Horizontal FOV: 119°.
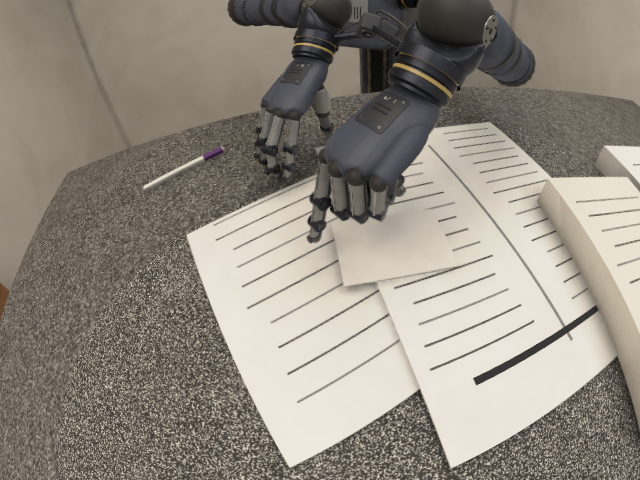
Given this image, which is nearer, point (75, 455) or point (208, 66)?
point (75, 455)

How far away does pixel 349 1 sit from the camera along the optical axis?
1.103 feet

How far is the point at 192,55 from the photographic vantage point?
175.3 centimetres

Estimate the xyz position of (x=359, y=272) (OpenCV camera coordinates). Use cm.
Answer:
(4.1, 3.4, 31.8)

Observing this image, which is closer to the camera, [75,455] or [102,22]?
[75,455]

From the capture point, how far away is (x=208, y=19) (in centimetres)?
158.8

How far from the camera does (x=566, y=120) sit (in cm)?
53.5

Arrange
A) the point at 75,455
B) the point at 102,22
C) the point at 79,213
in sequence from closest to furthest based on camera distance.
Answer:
the point at 75,455 < the point at 79,213 < the point at 102,22

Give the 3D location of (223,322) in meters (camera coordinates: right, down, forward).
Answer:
(-0.100, 0.086, 0.301)

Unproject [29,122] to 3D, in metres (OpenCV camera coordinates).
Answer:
(-1.491, -0.603, 0.989)

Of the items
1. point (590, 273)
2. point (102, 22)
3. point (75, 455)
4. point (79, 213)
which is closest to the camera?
point (75, 455)

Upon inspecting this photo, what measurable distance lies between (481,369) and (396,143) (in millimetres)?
215

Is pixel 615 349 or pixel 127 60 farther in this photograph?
pixel 127 60

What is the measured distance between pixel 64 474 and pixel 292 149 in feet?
1.621

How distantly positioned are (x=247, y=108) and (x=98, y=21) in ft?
4.477

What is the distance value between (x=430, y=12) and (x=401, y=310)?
273 mm

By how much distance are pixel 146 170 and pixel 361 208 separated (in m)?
0.456

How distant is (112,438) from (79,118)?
2073mm

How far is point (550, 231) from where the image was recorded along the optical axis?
0.332m

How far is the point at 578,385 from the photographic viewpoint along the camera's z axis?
206 millimetres

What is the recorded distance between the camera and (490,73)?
0.986 ft

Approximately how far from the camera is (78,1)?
1156mm

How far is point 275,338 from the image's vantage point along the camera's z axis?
28.6cm
